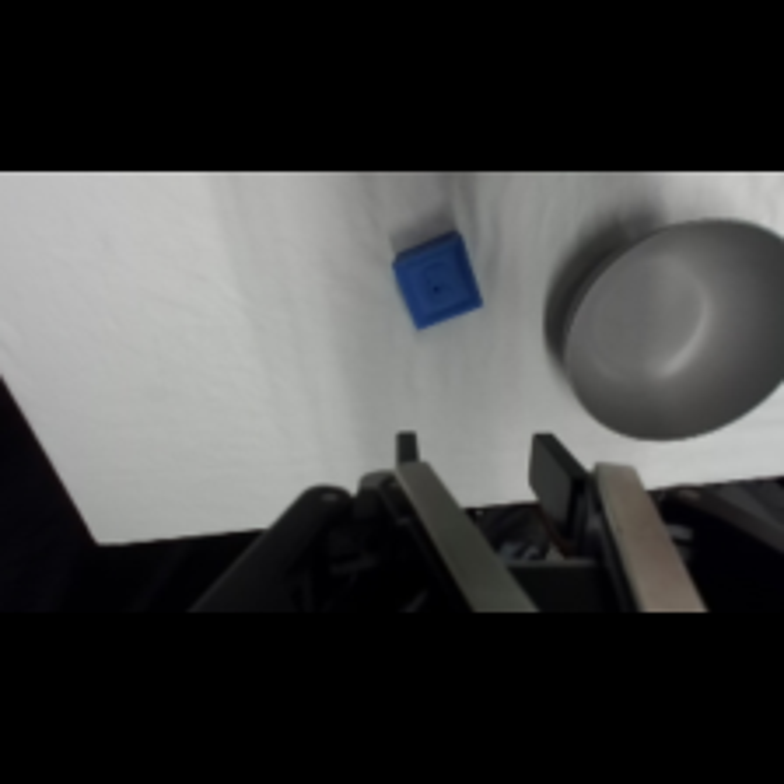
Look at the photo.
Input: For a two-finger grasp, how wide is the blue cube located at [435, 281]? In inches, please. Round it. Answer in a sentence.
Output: A grasp on the blue cube located at [435, 281] requires a jaw opening of about 2 in.
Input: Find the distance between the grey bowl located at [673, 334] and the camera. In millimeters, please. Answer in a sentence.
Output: From where the picture was taken, the grey bowl located at [673, 334] is about 378 mm away.
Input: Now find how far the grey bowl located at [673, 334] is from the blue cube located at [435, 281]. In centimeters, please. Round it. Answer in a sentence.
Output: The blue cube located at [435, 281] and the grey bowl located at [673, 334] sit about 23 cm from each other.
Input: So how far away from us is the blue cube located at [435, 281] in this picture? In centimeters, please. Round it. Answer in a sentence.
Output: The blue cube located at [435, 281] has a depth from the camera of 33 cm.
